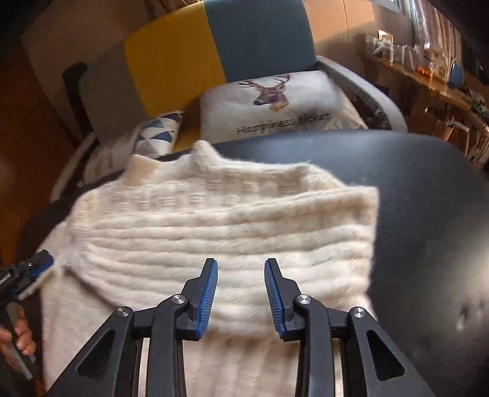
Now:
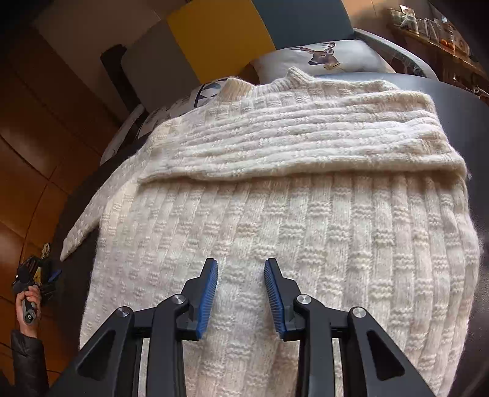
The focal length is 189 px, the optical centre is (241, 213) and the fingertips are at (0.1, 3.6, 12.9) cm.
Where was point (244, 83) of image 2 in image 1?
[148, 161]
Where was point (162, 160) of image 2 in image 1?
[77, 253]
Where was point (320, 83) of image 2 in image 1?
[222, 172]
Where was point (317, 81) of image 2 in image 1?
[220, 167]
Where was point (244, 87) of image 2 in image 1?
[148, 167]
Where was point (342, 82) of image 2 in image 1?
[250, 168]
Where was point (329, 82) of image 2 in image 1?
[232, 171]
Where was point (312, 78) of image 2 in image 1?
[219, 160]
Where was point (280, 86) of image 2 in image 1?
[179, 171]
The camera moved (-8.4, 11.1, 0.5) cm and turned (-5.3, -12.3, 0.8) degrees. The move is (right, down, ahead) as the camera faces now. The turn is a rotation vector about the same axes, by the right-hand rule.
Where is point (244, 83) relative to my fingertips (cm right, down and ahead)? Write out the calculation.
In image 1: (148, 161)
Lens distortion: too large to triangulate
Depth by eye ≈ 24.6 cm
Right of the camera ≈ 0.5 cm
Down from the camera ≈ -20.5 cm
Offset = (right, down, depth) - fingertips = (0.5, -20.5, 24.6) - (0.1, 3.6, 12.9) = (0.4, -24.1, 11.7) cm
If I closed now, would that point be between the fingertips? no
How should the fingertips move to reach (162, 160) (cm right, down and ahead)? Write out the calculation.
In image 1: (77, 253)
Lens distortion: too large to triangulate
Depth by eye ≈ 24.0 cm
Right of the camera ≈ -10.9 cm
Down from the camera ≈ -7.3 cm
Offset = (right, down, depth) - fingertips = (-10.9, -7.3, 24.0) - (0.1, 3.6, 12.9) = (-11.0, -10.9, 11.1) cm
If I closed now, would that point be between the fingertips? no
